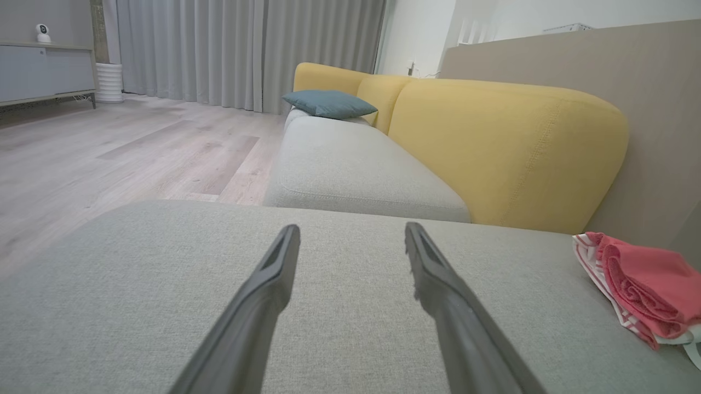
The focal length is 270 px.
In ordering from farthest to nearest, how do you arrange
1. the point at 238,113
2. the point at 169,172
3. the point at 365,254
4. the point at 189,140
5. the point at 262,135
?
1. the point at 238,113
2. the point at 262,135
3. the point at 189,140
4. the point at 169,172
5. the point at 365,254

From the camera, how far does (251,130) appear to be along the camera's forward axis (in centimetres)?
248.4

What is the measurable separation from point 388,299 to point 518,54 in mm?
1293

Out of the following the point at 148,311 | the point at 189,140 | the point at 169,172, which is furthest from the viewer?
the point at 189,140

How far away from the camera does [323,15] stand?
10.386 feet

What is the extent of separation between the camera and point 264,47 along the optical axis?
3.222 metres

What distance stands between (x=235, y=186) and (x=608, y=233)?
1.460 meters

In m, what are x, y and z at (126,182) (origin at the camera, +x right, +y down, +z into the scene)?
(-1.026, -0.120, 1.193)

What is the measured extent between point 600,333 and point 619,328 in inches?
1.63

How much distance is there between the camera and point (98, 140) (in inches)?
63.36

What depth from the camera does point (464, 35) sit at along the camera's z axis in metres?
1.671

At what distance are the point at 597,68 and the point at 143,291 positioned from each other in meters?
1.206

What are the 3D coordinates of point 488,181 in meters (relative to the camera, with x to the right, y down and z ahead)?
(0.389, -0.076, 0.751)

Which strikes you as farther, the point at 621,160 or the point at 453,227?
the point at 621,160

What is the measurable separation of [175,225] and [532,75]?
50.65 inches

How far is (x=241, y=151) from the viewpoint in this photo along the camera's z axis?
74.15 inches

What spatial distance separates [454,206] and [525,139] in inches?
9.29

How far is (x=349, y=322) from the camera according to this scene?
0.261m

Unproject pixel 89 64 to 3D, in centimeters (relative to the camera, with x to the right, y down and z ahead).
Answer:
(-219.5, -121.3, 212.3)

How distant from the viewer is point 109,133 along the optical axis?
5.756 feet

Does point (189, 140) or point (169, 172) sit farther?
point (189, 140)

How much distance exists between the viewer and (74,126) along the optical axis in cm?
177.0

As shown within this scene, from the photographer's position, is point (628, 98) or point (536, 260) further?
point (628, 98)
